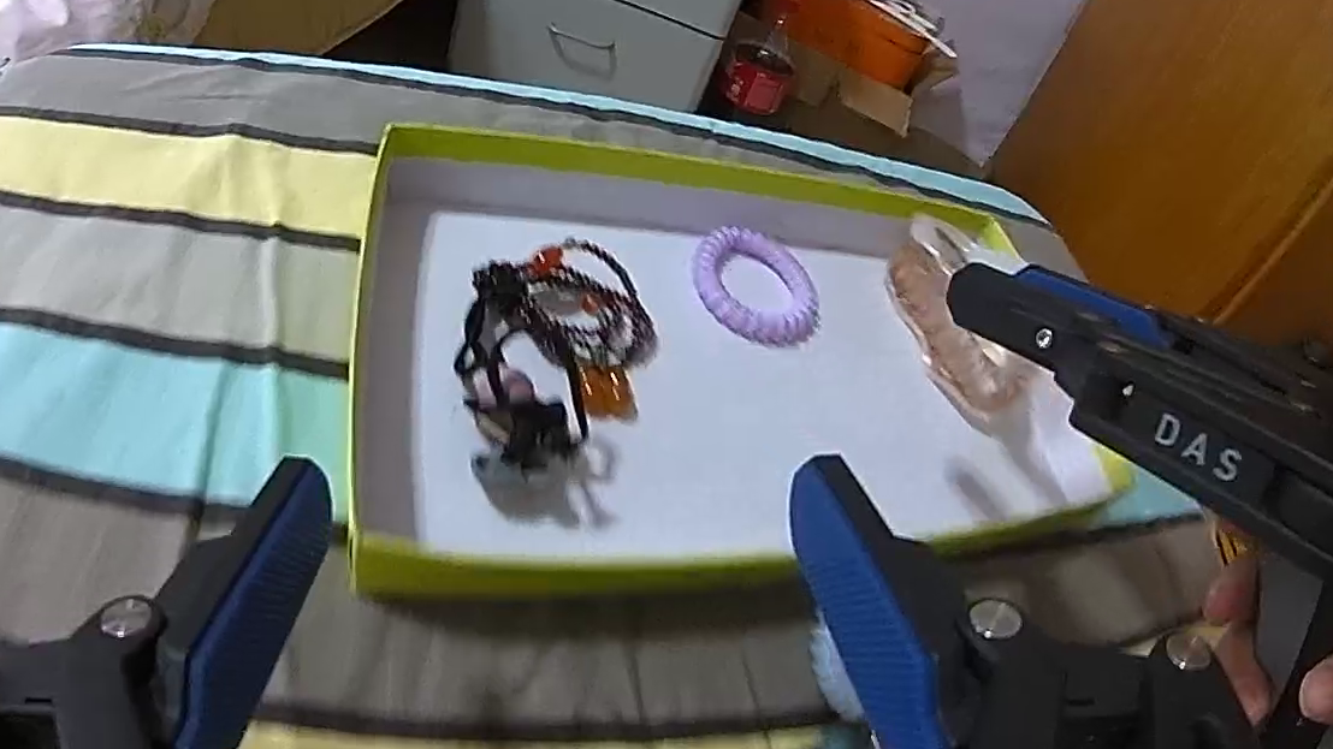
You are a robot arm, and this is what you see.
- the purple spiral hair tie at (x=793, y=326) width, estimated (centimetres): 5.4
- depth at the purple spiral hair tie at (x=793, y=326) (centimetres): 26.3
